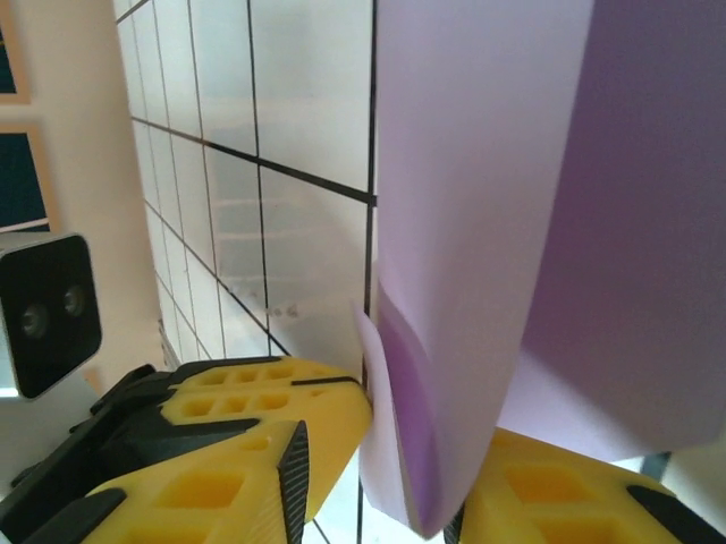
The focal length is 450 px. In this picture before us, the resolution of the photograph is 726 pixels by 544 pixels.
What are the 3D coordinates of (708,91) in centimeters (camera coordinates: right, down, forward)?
(5.4, -2.9, 6.9)

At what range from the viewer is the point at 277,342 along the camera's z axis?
0.257 metres

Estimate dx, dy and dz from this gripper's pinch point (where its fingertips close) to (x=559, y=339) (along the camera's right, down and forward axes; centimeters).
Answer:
(4.2, -2.0, 0.7)

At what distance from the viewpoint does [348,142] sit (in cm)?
15.5

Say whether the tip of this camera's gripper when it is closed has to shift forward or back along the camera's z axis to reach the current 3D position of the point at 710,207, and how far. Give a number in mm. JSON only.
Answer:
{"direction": "back", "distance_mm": 21}

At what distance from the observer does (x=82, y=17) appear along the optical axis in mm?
507

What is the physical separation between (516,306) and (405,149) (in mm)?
56

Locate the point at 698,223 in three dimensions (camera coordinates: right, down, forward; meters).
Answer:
(0.056, -0.009, 0.073)

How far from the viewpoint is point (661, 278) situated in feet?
0.262

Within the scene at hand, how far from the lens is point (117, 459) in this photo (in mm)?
129

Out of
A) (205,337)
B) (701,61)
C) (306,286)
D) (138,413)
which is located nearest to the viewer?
(701,61)

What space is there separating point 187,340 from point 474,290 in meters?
0.451

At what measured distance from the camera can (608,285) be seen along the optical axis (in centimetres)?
8.8

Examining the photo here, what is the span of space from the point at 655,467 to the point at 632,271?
0.129ft

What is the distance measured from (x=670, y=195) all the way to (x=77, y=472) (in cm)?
16.0

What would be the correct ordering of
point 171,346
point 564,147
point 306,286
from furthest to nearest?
point 171,346
point 306,286
point 564,147

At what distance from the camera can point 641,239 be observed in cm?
8.2

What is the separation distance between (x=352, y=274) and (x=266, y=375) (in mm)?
48

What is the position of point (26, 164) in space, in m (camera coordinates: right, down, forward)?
(-0.402, -0.134, 0.531)

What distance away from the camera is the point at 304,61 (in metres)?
0.170

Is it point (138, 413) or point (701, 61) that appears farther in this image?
point (138, 413)

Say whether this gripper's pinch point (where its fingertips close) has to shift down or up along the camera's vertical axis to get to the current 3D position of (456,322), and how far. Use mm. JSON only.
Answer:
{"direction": "up", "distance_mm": 22}

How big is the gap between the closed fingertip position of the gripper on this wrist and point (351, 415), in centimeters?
5.1

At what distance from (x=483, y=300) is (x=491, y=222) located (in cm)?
2.1

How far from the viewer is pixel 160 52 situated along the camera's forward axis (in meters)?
0.355

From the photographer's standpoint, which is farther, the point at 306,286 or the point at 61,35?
the point at 61,35

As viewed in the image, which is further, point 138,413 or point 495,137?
point 138,413
